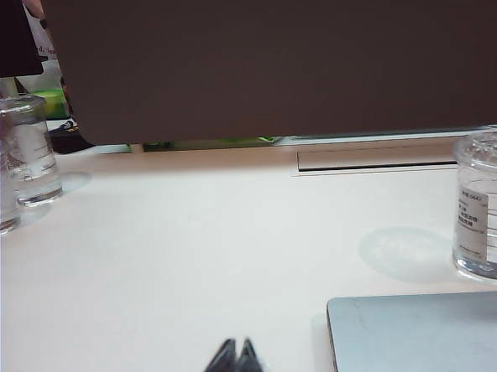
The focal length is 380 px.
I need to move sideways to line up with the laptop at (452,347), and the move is 13.0 cm right.
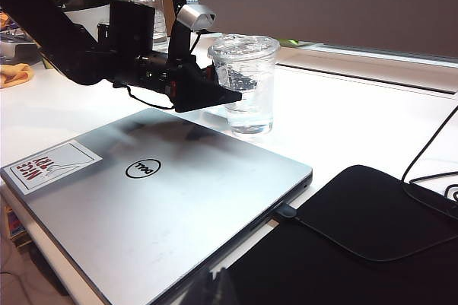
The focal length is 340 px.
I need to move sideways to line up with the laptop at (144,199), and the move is 9.9 cm left.
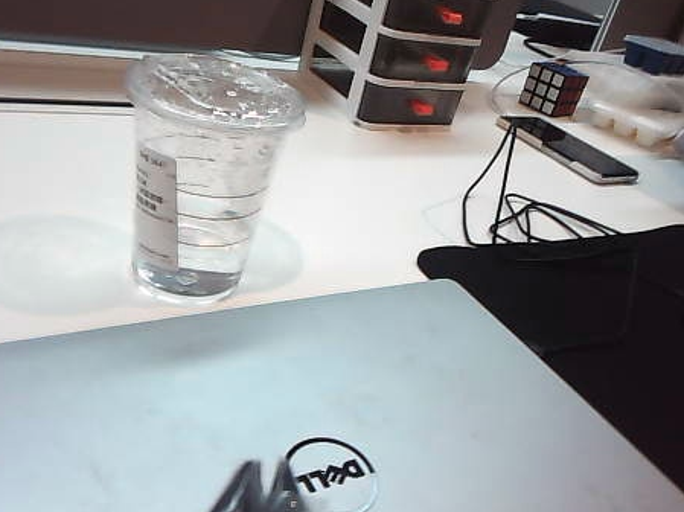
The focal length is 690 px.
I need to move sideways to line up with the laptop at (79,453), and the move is 8.8 cm left.
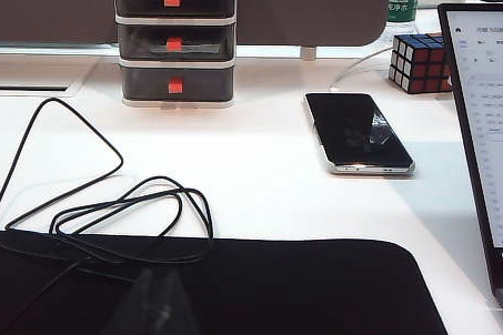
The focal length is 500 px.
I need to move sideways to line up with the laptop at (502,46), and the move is 22.1 cm right.
